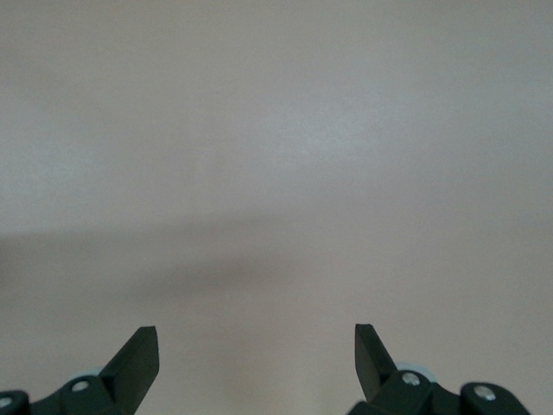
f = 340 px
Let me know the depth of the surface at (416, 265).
61.9cm from the camera.
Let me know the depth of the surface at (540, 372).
64.1cm from the camera.
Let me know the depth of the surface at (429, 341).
63.5cm from the camera.
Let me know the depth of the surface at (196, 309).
63.0cm from the camera.
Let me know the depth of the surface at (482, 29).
57.3cm from the camera.
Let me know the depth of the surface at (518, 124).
59.0cm from the camera.
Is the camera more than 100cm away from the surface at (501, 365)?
No.
